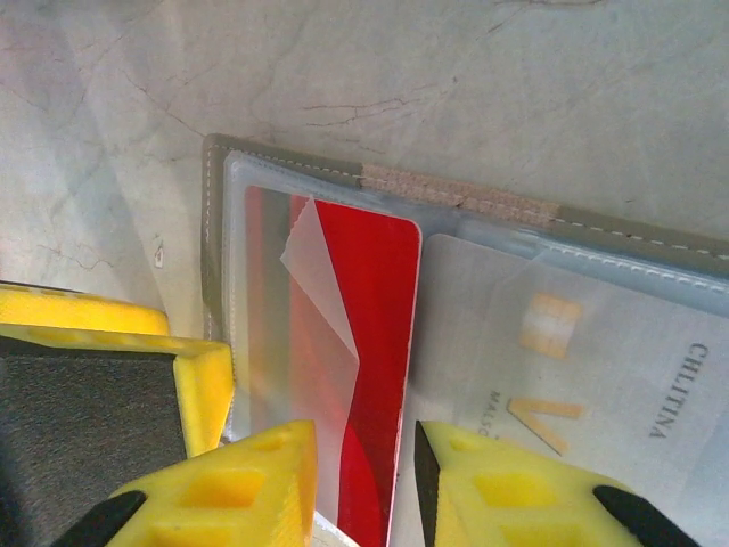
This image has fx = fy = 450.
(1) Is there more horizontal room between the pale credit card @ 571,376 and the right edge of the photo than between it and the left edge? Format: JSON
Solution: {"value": "no"}
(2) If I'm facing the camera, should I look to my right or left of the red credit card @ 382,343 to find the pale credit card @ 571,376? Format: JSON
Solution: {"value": "left"}
